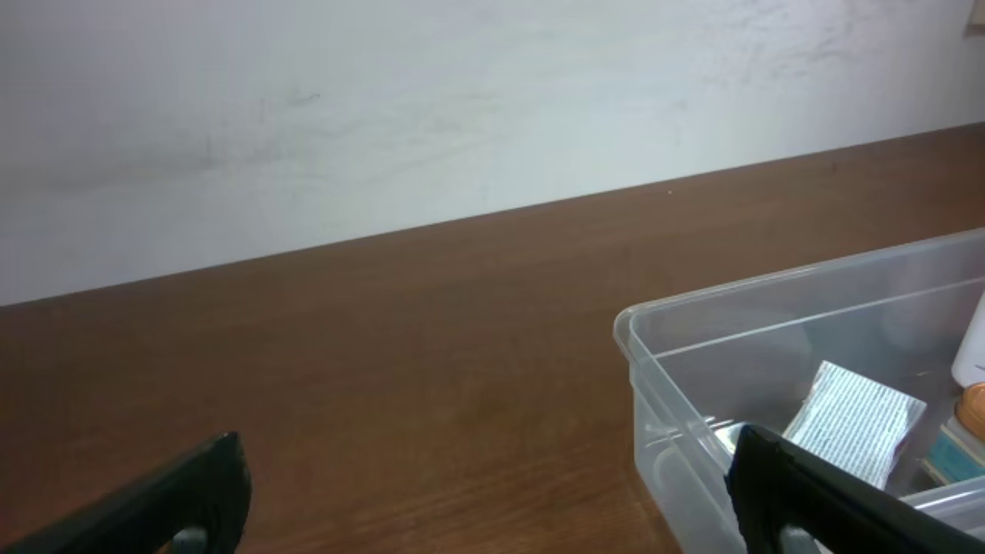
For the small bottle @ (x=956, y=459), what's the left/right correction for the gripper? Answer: Right: 23.0 centimetres.
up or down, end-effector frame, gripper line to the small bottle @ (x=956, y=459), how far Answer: Down: 11.6 centimetres.
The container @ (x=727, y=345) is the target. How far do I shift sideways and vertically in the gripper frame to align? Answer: Right: 13.1 centimetres, down: 8.4 centimetres.
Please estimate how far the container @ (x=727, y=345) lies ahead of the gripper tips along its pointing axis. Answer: 16.4 centimetres.
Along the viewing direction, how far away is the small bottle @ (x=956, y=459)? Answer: 24.6 centimetres.
